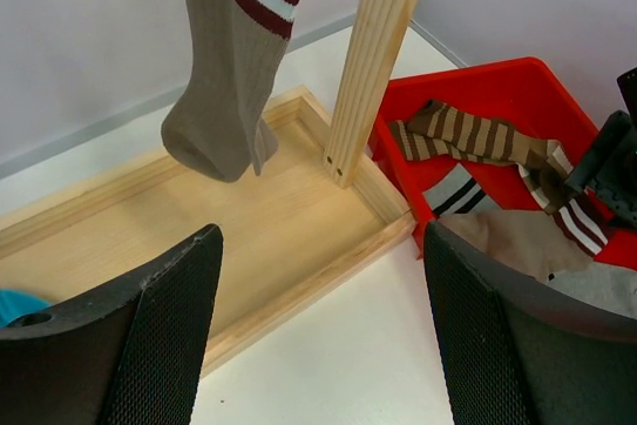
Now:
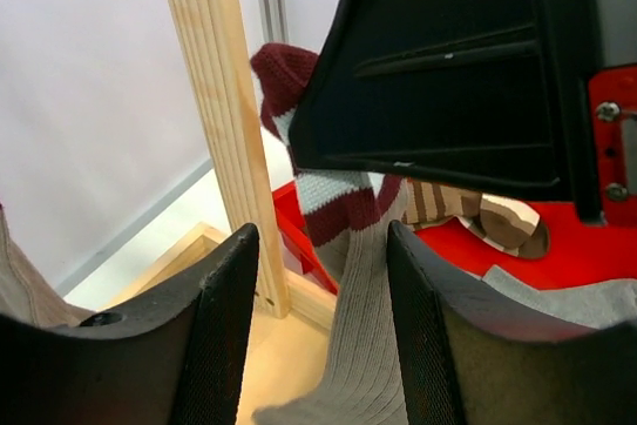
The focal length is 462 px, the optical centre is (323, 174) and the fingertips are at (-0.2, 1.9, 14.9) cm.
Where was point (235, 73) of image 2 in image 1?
out of view
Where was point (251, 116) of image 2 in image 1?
[404, 21]
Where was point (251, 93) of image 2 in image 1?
[414, 4]
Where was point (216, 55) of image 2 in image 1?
out of view
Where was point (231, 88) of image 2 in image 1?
out of view
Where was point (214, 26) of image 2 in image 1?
out of view
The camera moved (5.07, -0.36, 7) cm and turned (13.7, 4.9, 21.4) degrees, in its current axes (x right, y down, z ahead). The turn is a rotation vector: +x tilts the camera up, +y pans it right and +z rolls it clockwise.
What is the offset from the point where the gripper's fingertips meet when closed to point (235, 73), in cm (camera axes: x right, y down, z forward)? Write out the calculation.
In image 1: out of view, so can't triangulate
Depth by eye: about 29.1 cm
Right of the camera = (x - centre x) * depth / focal length = (235 - 323) * 29.1 / 462 = -5.5 cm
Down from the camera = (y - centre y) * depth / focal length = (73 - 174) * 29.1 / 462 = -6.4 cm
From the fingertips = (right, down, depth) - fingertips = (-5.5, -6.4, 29.1) - (-0.2, 1.9, 14.9) = (-5.3, -8.3, 14.2) cm
Is that point where the fingertips would close? no
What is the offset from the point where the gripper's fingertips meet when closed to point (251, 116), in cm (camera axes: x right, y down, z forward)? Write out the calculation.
In image 1: (404, 21)
Lens distortion: small
Corrected for the turn = (404, 21) rotated by (-13.7, -4.9, -21.4) degrees = (323, 124)
Parallax in x = 323 - 251 = 72 px
Pixels from centre = 323 - 323 = 0 px
Depth = (focal length * move right - pixels from centre * move ahead) / parallax = (462 * 5.07 - 0 * 7) / 72 = (2342.34 - 0) / 72 = 2342.34 / 72 = 32.5 cm
Right of the camera = (x - centre x) * depth / focal length = (251 - 323) * 32.5 / 462 = -5.1 cm
Down from the camera = (y - centre y) * depth / focal length = (116 - 174) * 32.5 / 462 = -4.1 cm
From the fingertips = (right, down, depth) - fingertips = (-5.1, -4.1, 32.5) - (-0.2, 1.9, 14.9) = (-4.9, -6.0, 17.6) cm
Is that point where the fingertips would close? no
